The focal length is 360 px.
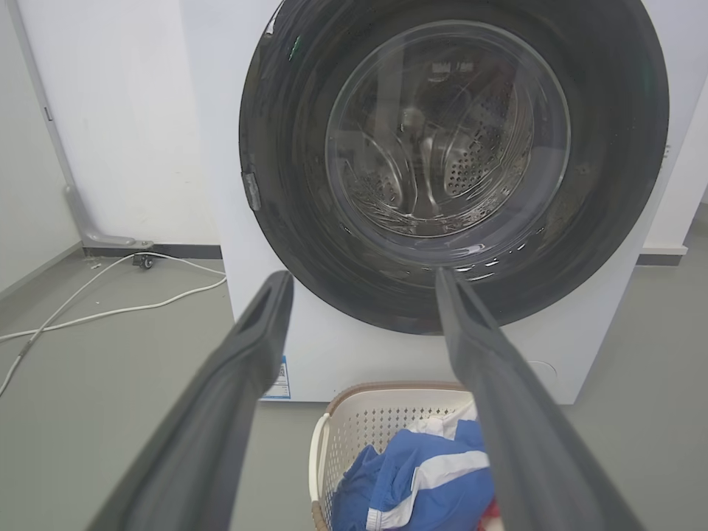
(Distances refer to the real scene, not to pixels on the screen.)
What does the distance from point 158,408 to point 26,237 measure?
0.671 m

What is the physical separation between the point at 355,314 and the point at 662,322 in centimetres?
90.6

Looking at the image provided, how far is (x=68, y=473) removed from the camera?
0.611 metres

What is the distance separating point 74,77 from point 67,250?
19.58 inches

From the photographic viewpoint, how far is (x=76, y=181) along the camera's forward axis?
43.89 inches

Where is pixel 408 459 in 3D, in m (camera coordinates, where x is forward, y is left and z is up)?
(0.498, -0.076, -0.268)

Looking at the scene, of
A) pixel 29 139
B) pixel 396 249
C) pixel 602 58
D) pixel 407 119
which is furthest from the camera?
pixel 29 139

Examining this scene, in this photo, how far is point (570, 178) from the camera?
0.424 m

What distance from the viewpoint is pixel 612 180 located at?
40.2cm

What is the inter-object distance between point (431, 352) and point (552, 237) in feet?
0.882

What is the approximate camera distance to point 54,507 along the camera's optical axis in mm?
562

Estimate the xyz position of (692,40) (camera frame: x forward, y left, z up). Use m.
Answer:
(0.352, -0.379, 0.253)

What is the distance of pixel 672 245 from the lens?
111.1 centimetres

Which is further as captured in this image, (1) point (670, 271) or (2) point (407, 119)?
(1) point (670, 271)

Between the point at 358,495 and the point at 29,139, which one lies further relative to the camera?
the point at 29,139

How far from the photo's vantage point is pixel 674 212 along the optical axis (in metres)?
1.055

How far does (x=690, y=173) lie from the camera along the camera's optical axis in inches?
39.06

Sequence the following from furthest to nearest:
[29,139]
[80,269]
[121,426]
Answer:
1. [80,269]
2. [29,139]
3. [121,426]

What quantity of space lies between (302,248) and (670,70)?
488 millimetres

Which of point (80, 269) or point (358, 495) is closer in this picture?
point (358, 495)

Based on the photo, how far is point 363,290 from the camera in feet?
1.670

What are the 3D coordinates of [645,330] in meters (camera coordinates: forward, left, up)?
(0.875, -0.759, -0.170)

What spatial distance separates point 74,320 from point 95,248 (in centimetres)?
32.3
